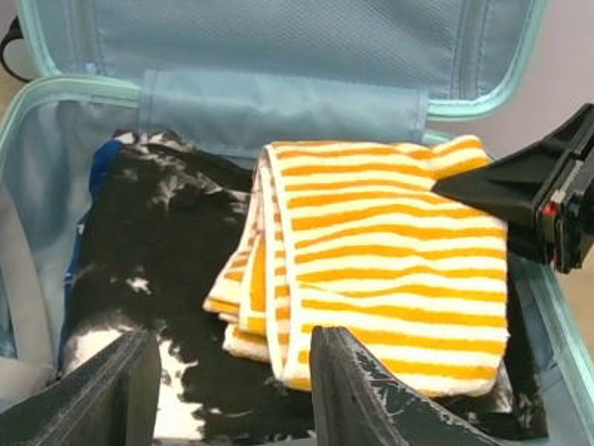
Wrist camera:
I'd like the distance from the camera to the spot at pixel (x=434, y=360). (in cm) Tell me briefly.
Looks like 39 cm.
I'd like the distance from the camera to the spot at pixel (x=42, y=136). (in cm) Tell me briefly.
Looks like 51 cm.
I'd like the distance from the camera to the spot at pixel (x=419, y=402). (in cm) Tell me briefly.
Looks like 10 cm.
I'd like the distance from the camera to the spot at pixel (x=36, y=198). (in cm) Tell me briefly.
Looks like 50 cm.
